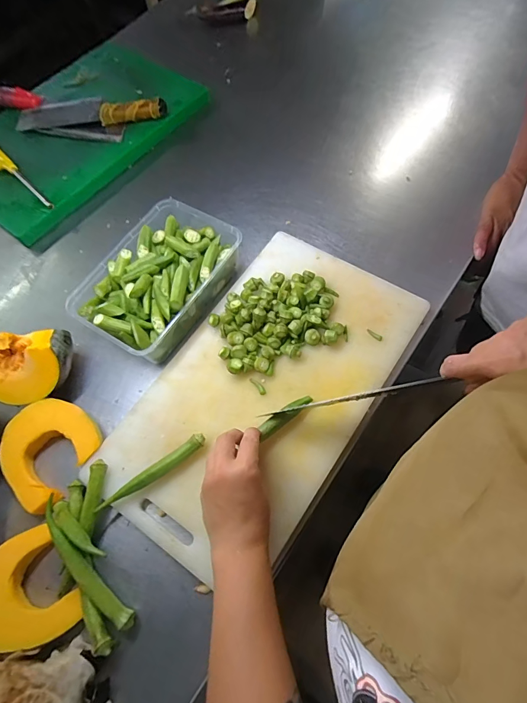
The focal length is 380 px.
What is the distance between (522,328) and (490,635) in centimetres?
26.5

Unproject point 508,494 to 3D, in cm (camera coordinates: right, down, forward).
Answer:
(12.6, 7.4, 18.9)

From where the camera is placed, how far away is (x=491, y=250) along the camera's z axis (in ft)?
1.919

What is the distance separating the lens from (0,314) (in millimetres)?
604

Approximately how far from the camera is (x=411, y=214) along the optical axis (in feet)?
2.015

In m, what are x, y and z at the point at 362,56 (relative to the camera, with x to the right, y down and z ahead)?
(0.207, -0.608, 0.825)

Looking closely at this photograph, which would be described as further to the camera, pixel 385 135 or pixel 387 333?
pixel 385 135

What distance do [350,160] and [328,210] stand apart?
0.125 meters

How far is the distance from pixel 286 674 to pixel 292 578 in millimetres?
922

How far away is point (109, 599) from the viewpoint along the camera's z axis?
39.6cm

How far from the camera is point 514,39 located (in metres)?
0.825

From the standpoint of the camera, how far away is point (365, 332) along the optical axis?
0.505 m

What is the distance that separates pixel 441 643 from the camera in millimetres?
158

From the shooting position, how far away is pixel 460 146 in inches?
26.43

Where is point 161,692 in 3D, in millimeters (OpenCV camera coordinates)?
(-102, 345, 373)

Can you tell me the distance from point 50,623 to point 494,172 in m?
0.867

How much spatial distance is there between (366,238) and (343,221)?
0.051 m

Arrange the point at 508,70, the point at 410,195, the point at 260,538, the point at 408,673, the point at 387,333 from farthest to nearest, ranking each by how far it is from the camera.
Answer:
the point at 508,70, the point at 410,195, the point at 387,333, the point at 260,538, the point at 408,673

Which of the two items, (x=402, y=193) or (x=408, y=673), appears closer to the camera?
(x=408, y=673)

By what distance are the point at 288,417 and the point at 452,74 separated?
78.0 cm

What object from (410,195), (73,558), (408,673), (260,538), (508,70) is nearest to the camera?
(408,673)

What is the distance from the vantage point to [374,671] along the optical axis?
0.569 ft

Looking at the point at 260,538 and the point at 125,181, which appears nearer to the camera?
the point at 260,538
